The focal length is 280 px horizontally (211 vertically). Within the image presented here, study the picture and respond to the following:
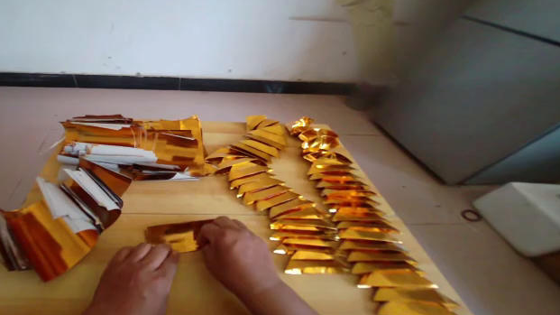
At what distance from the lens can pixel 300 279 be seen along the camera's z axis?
0.43 meters

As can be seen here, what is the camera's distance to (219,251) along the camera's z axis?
35.1 cm

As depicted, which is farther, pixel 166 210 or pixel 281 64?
pixel 281 64

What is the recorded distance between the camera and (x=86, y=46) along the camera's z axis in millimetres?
1159

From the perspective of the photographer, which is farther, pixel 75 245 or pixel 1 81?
pixel 1 81

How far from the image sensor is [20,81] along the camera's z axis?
119.4 cm

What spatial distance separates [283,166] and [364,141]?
1202 millimetres

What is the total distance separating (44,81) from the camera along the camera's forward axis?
1229mm

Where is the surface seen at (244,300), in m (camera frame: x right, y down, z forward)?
(-0.040, 0.192, 0.326)

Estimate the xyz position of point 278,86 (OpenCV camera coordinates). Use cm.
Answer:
(0.1, -66.7, 205.4)

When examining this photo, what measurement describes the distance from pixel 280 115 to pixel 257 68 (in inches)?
15.43

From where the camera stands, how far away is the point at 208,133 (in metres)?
0.59

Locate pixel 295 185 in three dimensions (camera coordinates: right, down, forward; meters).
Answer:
(0.022, 0.062, 0.550)

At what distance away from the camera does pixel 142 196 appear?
446mm

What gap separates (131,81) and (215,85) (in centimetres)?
53.2

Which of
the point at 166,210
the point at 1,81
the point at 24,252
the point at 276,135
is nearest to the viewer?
the point at 24,252

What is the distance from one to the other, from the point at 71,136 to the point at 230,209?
14.07 inches

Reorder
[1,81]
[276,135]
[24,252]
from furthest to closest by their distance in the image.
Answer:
[1,81] > [276,135] > [24,252]

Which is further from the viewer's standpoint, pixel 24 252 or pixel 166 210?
pixel 166 210

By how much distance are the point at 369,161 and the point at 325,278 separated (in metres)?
1.20

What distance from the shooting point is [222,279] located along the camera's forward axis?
341 millimetres

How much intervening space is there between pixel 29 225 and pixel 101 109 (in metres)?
1.32

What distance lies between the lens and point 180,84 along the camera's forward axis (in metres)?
1.58
